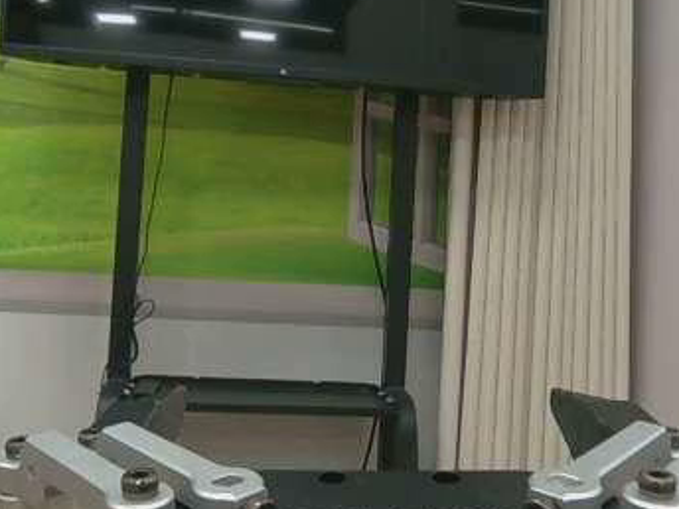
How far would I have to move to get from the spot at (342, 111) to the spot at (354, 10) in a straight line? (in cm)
Somewhere around 27.3 centimetres.

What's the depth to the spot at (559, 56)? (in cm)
151.2 centimetres or so.

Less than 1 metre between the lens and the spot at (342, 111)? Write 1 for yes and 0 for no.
0

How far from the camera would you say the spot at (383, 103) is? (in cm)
Its depth is about 159.7 centimetres.

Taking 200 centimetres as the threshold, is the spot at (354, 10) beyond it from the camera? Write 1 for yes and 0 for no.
0

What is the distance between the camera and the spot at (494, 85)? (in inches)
55.1 inches.

